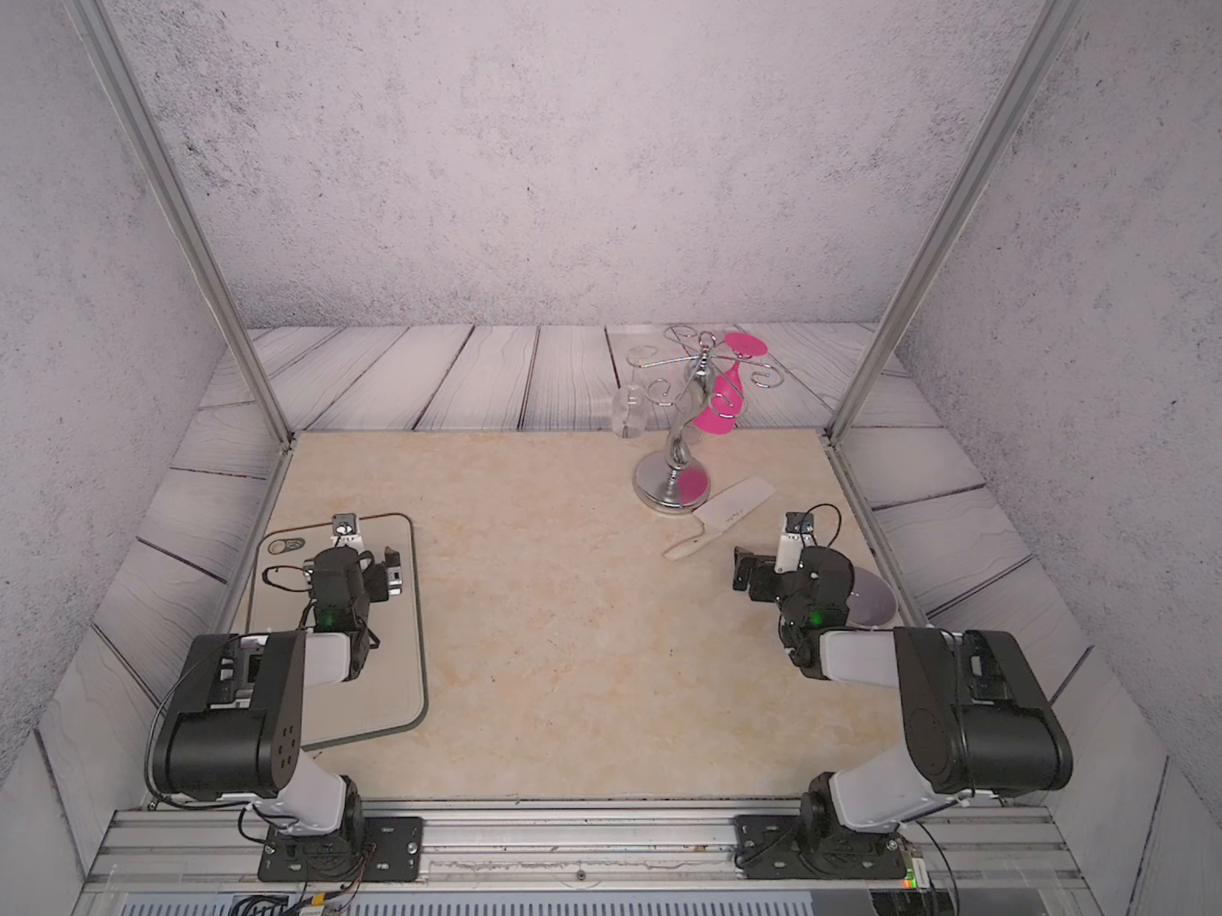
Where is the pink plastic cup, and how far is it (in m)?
(728, 394), 1.026 m
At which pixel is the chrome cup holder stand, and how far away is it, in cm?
(672, 482), 113.1 cm
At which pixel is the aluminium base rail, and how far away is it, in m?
(976, 846), 0.757 m
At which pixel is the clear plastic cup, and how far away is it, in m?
(628, 409), 1.087 m
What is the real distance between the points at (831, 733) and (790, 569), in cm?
24.0
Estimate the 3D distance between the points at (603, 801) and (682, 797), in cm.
11.0
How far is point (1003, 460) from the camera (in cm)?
84.4
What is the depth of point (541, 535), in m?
1.08
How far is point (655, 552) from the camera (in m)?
1.05
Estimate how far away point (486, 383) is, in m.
1.18
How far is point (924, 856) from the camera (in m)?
0.74
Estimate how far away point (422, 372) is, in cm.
116.8
